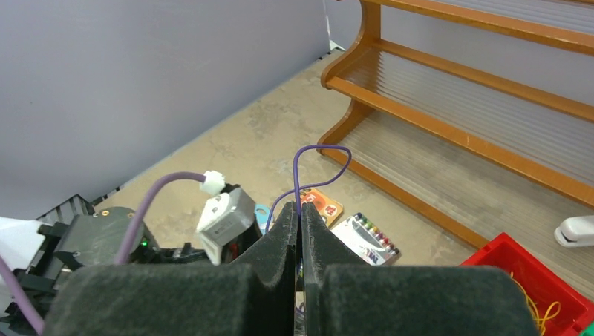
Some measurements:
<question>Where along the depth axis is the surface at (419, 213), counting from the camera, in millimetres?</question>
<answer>That's 509 millimetres.</answer>
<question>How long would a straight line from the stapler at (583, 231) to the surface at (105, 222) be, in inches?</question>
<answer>Around 21.6 inches, point to point.</answer>
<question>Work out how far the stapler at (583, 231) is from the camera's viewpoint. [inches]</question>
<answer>Maybe 15.9 inches.</answer>
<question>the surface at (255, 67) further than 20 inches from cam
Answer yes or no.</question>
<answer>yes</answer>
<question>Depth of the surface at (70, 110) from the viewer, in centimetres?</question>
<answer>That's 61.5 centimetres.</answer>
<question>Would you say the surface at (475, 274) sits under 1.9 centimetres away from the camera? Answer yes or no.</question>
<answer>no</answer>
